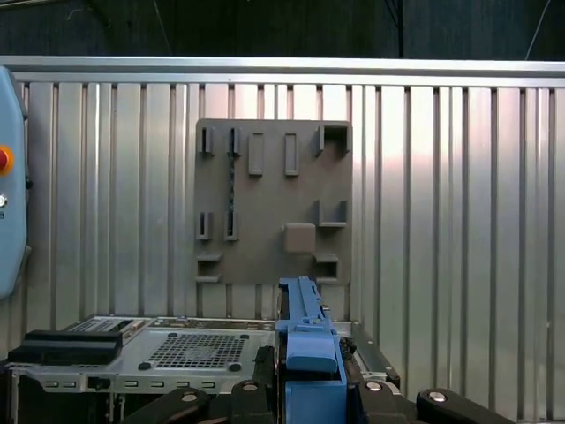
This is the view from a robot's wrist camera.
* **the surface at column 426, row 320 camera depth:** 0.470m
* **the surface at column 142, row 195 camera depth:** 0.468m
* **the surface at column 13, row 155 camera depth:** 0.423m
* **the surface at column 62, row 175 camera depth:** 0.466m
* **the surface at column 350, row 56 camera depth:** 1.280m
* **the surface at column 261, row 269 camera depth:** 0.462m
